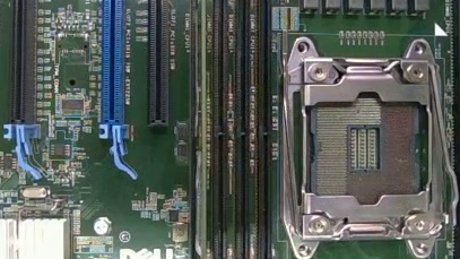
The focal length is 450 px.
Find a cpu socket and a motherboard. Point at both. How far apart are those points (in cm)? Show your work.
Cpu socket: pixel (367, 173), depth ~ 20.7 cm
Motherboard: pixel (162, 66), depth ~ 20.6 cm
Gap across the image ~ 10.8 cm
Depth gap = 20.7 - 20.6 = 0.1 cm
Straight-line distance = sqrt(gap across the image**2 + depth gap**2) = sqrt(10.8**2 + 0.1**2) = 10.8 cm
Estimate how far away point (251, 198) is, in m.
0.206
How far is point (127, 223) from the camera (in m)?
0.206
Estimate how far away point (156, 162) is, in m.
0.207
